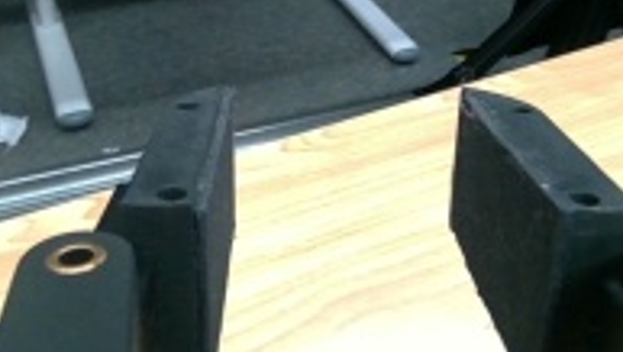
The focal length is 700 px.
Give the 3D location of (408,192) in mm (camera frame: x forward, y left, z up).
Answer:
(409, -55, -8)

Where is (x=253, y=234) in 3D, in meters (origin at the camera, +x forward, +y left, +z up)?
(0.377, 0.031, -0.030)

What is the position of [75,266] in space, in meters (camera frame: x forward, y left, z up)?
(0.069, 0.023, -0.009)

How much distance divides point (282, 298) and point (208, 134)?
0.268 metres

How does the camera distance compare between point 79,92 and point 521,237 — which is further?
point 79,92

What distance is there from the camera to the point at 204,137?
0.089 metres

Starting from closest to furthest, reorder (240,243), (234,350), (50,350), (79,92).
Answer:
(50,350) < (234,350) < (240,243) < (79,92)

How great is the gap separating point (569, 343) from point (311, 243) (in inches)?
11.69

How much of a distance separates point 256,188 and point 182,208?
1.072ft

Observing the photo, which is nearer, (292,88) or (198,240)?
(198,240)

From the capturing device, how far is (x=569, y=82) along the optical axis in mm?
501

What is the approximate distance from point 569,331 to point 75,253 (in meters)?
0.054

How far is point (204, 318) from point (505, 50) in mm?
1443

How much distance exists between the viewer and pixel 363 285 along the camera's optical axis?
36.1cm

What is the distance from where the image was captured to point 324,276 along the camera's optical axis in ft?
1.190

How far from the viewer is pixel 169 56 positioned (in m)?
1.524

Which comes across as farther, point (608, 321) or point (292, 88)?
point (292, 88)

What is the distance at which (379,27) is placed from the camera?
1626 mm

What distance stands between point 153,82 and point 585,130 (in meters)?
1.130

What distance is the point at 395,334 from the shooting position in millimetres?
343

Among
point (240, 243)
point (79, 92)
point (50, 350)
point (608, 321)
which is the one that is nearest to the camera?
point (50, 350)

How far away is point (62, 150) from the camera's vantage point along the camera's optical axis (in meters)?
1.280

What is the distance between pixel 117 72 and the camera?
146.9cm
